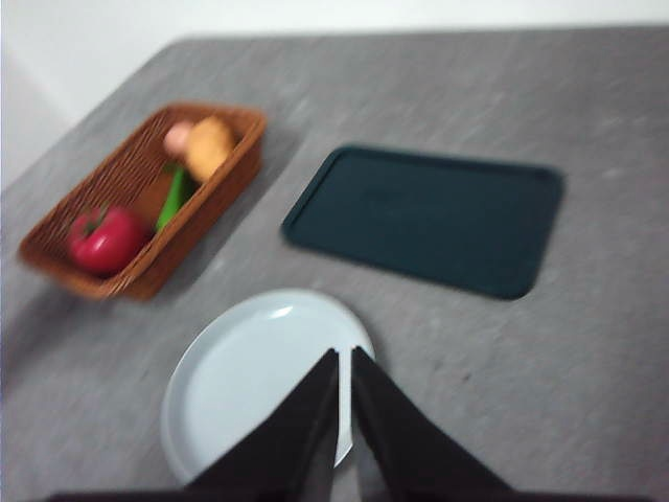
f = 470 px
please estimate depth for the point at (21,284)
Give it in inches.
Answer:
Estimated at 23.6 in.
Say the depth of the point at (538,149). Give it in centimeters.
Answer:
50.0 cm or so.
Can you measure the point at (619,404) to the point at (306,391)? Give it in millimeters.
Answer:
Around 318 mm, point to point.
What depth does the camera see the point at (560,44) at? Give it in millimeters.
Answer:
That's 600 mm.
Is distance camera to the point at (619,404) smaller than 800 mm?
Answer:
yes
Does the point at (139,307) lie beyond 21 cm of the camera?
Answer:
yes
